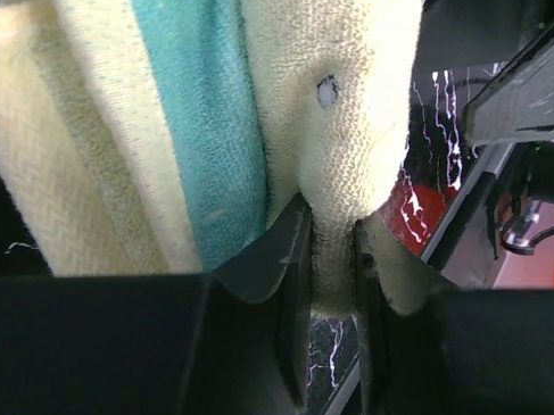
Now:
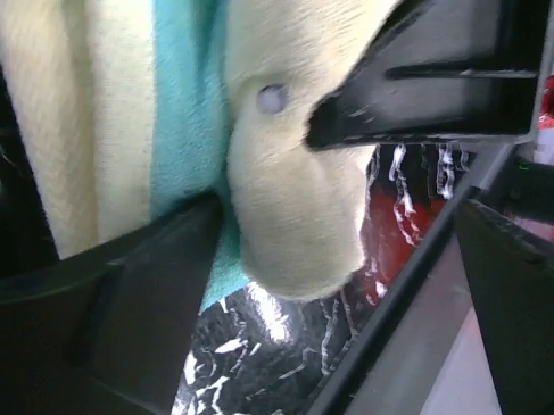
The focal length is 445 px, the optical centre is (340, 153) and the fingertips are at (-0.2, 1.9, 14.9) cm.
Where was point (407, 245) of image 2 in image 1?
[417, 243]
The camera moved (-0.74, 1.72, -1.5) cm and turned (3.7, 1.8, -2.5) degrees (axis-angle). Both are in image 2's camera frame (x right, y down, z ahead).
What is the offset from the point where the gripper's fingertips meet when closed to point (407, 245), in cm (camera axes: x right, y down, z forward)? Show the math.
Match in image 1: (417, 243)
Lens distortion: small
Without the rotation = (417, 243) rotated by (-3.7, -1.8, 2.5) degrees = (399, 276)
Parallax in y = 276 - 245 = 31 px
Pixels from centre = 276 - 153 = 123 px
Depth = (focal length * move down - pixels from centre * move ahead) / parallax = (445 * 1.72 - 123 * (-1.5)) / 31 = (765.4 - (-184.5)) / 31 = 949.9 / 31 = 30.6 cm
Right of the camera = (x - centre x) * depth / focal length = (407 - 340) * 30.6 / 445 = 4.6 cm
Down from the camera = (y - centre y) * depth / focal length = (245 - 153) * 30.6 / 445 = 6.3 cm
From the fingertips = (right, down, depth) - fingertips = (4.6, 6.3, 30.6) - (-0.2, 1.9, 14.9) = (4.8, 4.4, 15.7) cm
Would closing now pinch that exact spot? no
